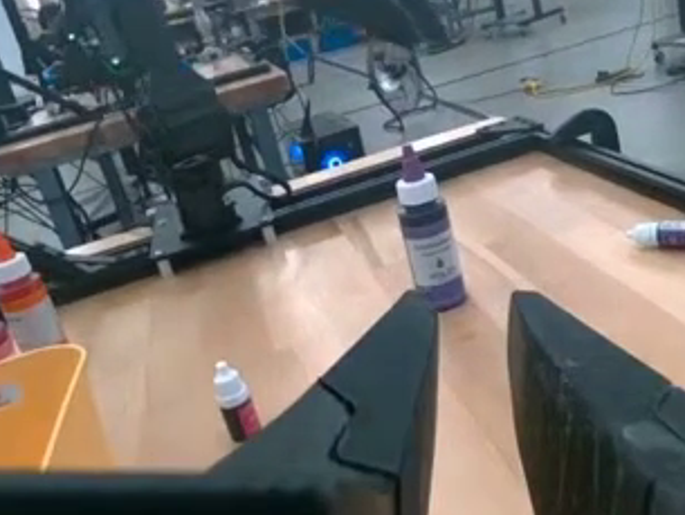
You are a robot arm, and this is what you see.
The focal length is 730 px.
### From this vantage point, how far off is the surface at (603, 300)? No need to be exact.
473 millimetres

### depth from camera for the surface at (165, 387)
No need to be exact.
536 millimetres

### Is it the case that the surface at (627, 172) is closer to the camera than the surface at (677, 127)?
Yes

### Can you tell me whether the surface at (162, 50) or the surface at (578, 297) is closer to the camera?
The surface at (578, 297)

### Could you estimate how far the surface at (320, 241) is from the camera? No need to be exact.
718 millimetres

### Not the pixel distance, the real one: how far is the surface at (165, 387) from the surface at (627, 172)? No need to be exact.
430 millimetres

